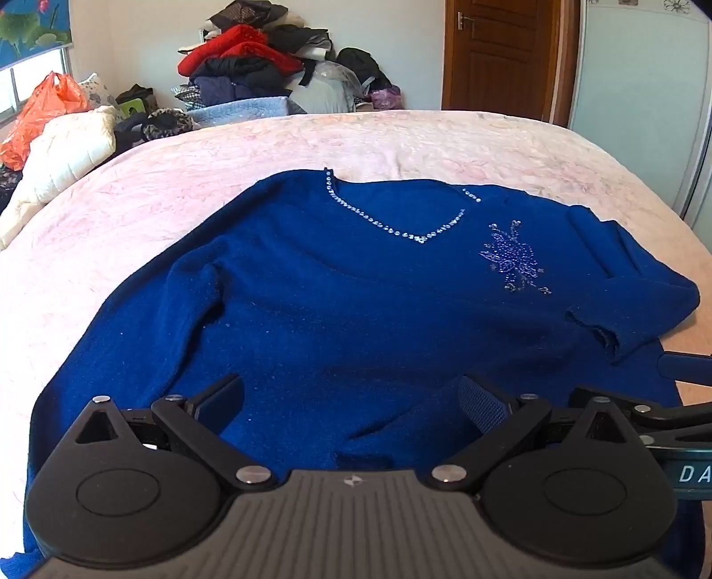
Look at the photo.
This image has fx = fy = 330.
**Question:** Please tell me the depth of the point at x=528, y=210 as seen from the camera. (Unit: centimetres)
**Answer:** The depth is 36.5 centimetres.

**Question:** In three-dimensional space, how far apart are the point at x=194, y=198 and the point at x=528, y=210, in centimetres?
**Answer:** It's about 44.2 centimetres.

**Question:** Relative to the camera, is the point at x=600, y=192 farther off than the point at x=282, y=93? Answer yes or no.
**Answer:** No.

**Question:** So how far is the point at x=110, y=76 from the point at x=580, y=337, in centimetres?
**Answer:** They're about 325.1 centimetres apart.

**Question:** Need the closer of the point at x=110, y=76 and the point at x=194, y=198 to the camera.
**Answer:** Looks like the point at x=194, y=198.

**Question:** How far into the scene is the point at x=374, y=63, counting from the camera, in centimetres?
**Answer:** That's 185.0 centimetres.

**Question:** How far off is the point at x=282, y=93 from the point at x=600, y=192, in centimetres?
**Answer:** Looks like 173.9 centimetres.

